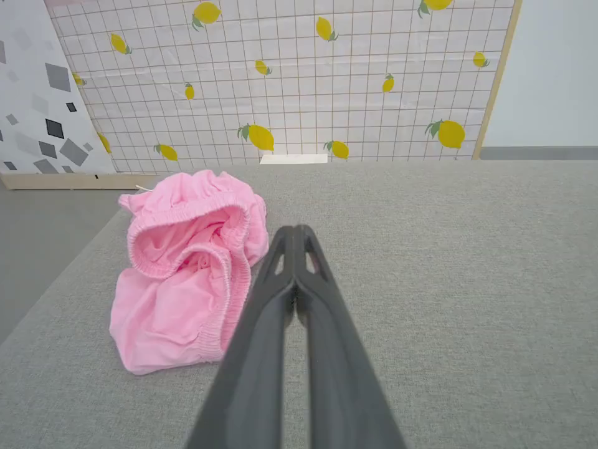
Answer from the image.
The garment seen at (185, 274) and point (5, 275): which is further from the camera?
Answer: point (5, 275)
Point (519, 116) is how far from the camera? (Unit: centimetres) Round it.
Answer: 106 centimetres
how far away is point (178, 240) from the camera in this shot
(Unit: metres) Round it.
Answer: 0.26 metres
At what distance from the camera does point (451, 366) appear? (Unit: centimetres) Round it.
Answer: 23 centimetres
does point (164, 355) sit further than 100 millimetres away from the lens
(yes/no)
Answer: yes
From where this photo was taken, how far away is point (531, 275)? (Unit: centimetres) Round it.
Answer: 28 centimetres
